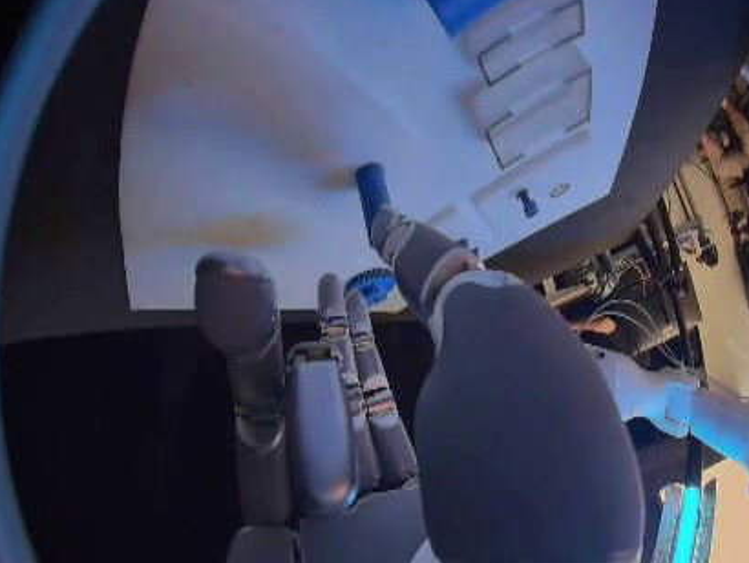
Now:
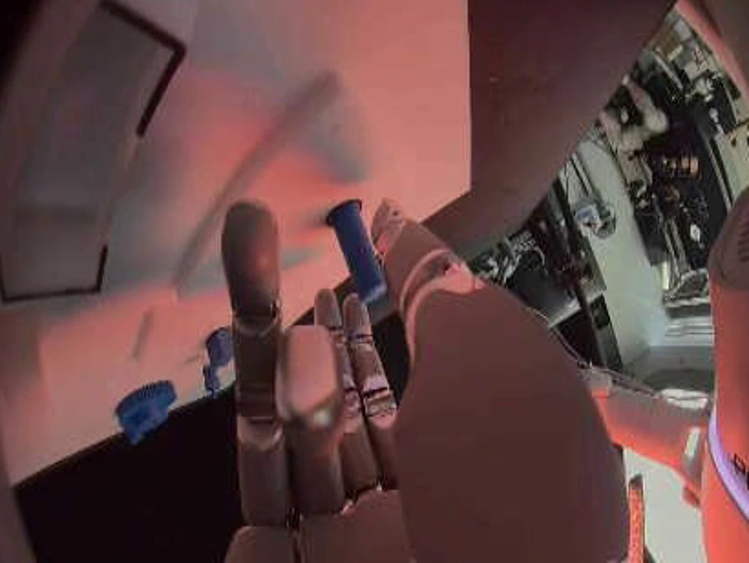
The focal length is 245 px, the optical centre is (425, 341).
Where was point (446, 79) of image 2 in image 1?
[617, 137]
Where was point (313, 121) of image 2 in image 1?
[572, 145]
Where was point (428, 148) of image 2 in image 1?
[599, 167]
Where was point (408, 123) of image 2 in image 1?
[597, 153]
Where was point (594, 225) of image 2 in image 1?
[694, 252]
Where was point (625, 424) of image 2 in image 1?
[706, 418]
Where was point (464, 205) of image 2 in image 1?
[600, 206]
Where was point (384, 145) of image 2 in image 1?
[585, 161]
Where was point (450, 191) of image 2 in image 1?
[597, 193]
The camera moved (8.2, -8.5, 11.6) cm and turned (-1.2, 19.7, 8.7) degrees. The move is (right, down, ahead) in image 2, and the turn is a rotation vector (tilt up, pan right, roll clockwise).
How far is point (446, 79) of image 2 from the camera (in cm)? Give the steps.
Same point in image 1: (617, 137)
Lens distortion: too large to triangulate
Depth ≈ 8.4 cm
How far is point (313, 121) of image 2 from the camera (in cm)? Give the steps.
Same point in image 1: (572, 145)
Lens distortion: too large to triangulate
Depth ≈ 6.8 cm
